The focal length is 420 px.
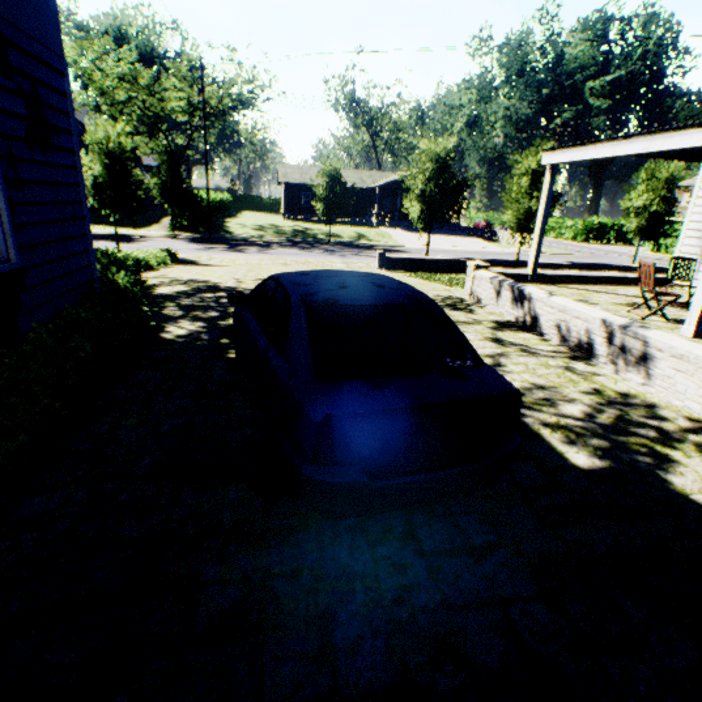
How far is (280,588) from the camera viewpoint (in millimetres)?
2726

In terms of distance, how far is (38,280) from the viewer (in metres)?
5.11

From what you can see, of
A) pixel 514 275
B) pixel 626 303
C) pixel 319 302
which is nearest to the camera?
pixel 319 302

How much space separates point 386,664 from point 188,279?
1204cm

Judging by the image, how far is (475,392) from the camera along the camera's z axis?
9.81ft

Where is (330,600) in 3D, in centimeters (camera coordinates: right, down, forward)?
(-13, 158, 266)

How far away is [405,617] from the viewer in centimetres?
258

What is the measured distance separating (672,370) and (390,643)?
221 inches

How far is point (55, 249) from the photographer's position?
5.51 meters

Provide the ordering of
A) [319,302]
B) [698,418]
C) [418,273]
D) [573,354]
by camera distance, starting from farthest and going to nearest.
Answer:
[418,273], [573,354], [698,418], [319,302]

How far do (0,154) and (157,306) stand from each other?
4849 mm

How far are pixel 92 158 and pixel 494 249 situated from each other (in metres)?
31.6

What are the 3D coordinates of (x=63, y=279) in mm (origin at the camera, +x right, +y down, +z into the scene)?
(-3895, -981, 5710)

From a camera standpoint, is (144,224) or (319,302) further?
(144,224)

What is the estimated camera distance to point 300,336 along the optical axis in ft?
10.9

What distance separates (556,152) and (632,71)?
79054 mm

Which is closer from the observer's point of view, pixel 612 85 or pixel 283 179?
pixel 283 179

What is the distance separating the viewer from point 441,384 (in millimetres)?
3033

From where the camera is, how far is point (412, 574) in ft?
9.45

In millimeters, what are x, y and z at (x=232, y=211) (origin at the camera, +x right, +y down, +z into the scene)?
(-18592, -21920, 65379)

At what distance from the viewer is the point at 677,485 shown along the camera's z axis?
400cm

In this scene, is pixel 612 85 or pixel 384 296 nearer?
pixel 384 296

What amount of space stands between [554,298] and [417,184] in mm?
17506
